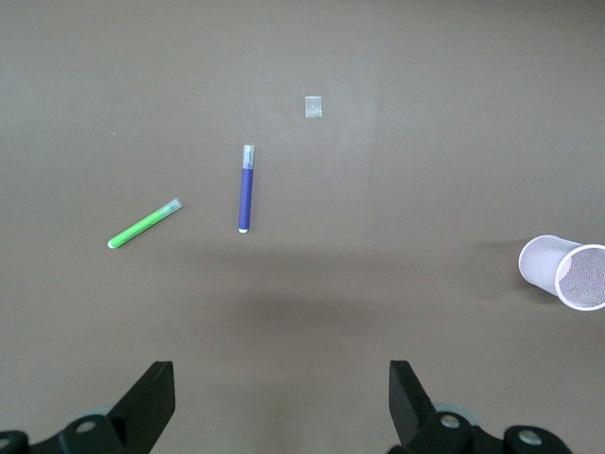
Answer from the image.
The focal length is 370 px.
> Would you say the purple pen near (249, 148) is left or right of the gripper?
Looks like left.
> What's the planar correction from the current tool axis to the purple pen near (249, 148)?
The gripper should go 75 millimeters to the left and 151 millimeters up.
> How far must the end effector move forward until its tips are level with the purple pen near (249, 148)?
Still 398 millimeters.
